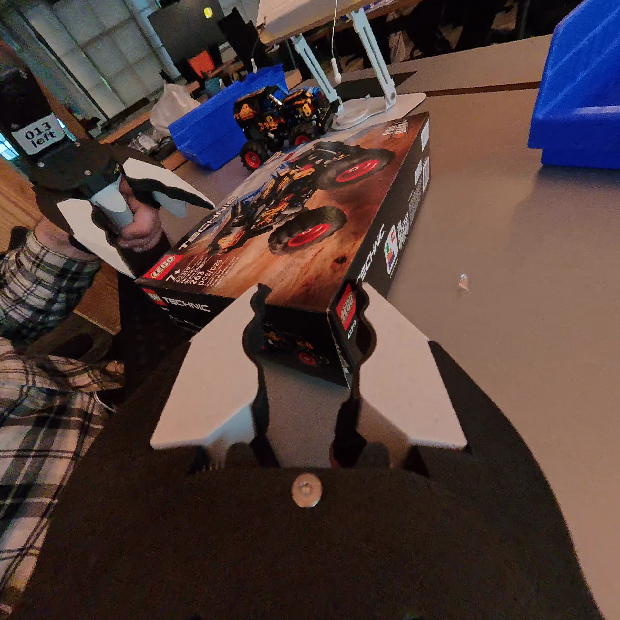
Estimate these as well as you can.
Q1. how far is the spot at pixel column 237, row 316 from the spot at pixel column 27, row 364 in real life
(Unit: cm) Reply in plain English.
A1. The spot at pixel column 27, row 364 and the spot at pixel column 237, row 316 are 31.9cm apart.

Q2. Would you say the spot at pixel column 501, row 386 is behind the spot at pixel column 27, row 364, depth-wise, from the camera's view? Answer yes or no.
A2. no

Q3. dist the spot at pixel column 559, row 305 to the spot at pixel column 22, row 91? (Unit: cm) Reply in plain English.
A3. The straight-line distance between the spot at pixel column 559, row 305 and the spot at pixel column 22, row 91 is 43.4cm.

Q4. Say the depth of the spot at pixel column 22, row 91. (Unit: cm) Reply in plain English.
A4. The spot at pixel column 22, row 91 sits 20.8cm from the camera.

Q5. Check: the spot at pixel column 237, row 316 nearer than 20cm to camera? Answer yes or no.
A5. yes

